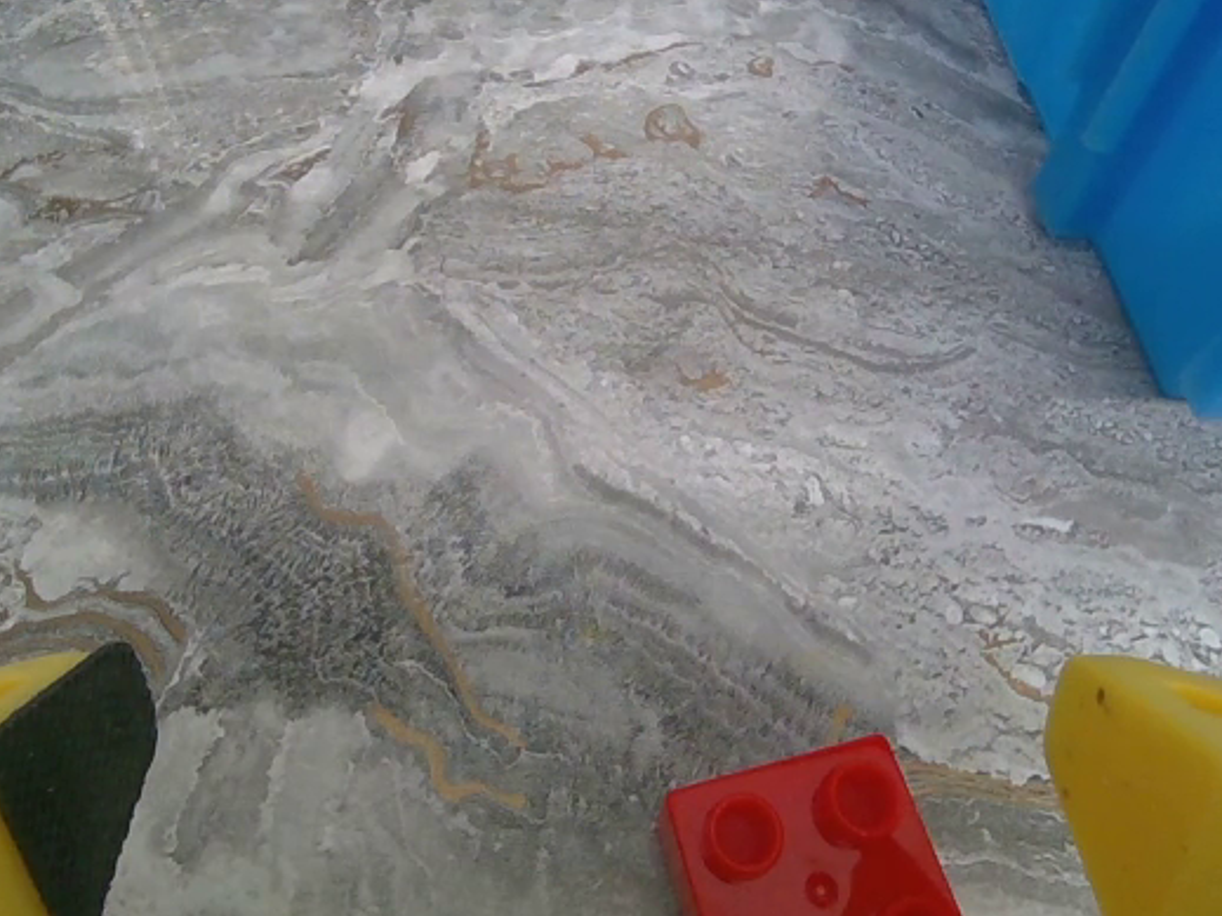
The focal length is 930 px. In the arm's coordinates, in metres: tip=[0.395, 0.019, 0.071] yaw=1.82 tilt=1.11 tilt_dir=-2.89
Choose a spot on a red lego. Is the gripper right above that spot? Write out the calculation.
Red lego: pixel (804, 841)
Spot straight below the gripper: (588, 826)
Gap right in the picture: about 0.028 m
Gap up in the picture: about -0.005 m
Picture right, in the arm's axes = (cos(yaw), sin(yaw)) = (cos(1.82), sin(1.82)) = (-0.247, 0.969)
Picture up, in the arm's axes = (-sin(yaw), cos(yaw)) = (-0.969, -0.247)
Move = gap right * picture right + gap up * picture up = 0.028 * (-0.247, 0.969) + (-0.005) * (-0.969, -0.247) = (-0.002, 0.028) m
Target = tip + move = (0.395, 0.019) + (-0.002, 0.028) = (0.393, 0.047) m
Distance to move = sqrt((-0.002)^2 + 0.028^2) = 0.028 m
Lined up (within 0.02 m)? 0.028 >= 0.02, so no
